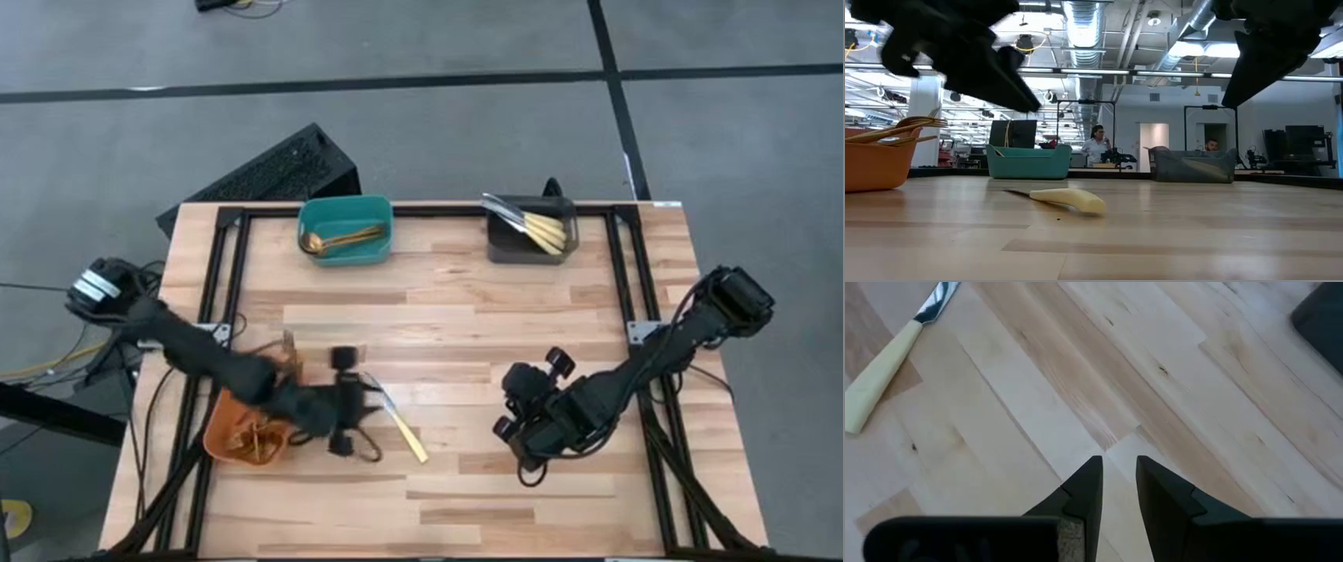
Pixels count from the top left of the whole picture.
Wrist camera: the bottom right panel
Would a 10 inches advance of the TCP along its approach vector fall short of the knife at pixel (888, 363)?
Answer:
no
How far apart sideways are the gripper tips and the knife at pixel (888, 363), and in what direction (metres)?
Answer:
Maybe 0.191 metres left.
